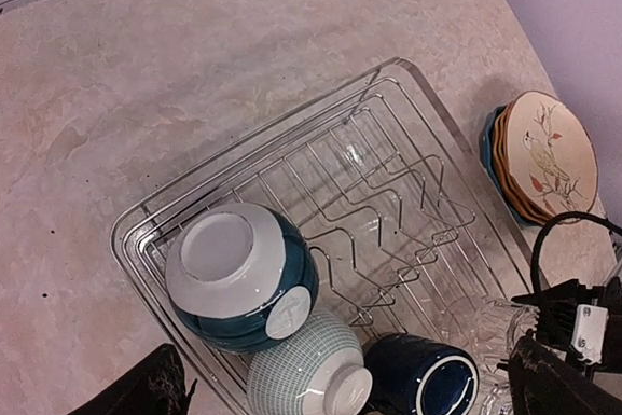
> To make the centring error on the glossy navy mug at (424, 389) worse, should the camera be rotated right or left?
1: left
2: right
1: left
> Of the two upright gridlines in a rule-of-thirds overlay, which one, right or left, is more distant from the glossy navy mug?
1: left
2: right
1: left
